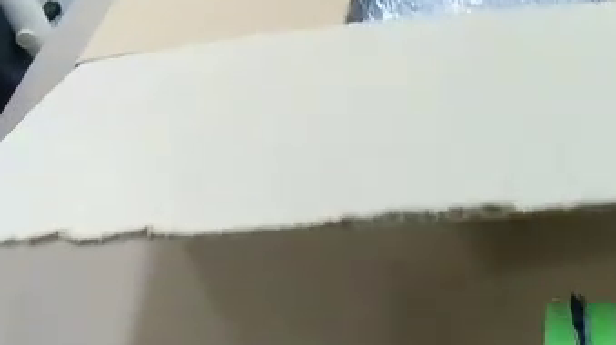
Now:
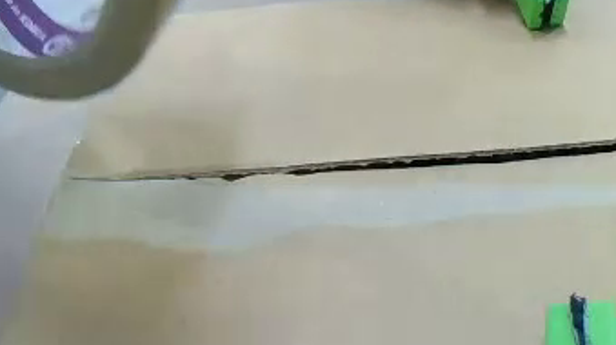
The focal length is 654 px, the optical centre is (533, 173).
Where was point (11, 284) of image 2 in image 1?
hidden
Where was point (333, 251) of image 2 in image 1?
out of view
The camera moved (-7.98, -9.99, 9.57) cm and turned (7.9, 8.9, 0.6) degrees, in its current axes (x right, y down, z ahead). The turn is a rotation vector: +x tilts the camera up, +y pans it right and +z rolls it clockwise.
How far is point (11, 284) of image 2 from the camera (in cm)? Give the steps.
In image 1: hidden, so can't triangulate
Estimated depth ≈ 27.1 cm
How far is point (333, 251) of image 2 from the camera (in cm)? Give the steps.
In image 1: out of view, so can't triangulate
Estimated depth ≈ 18.7 cm
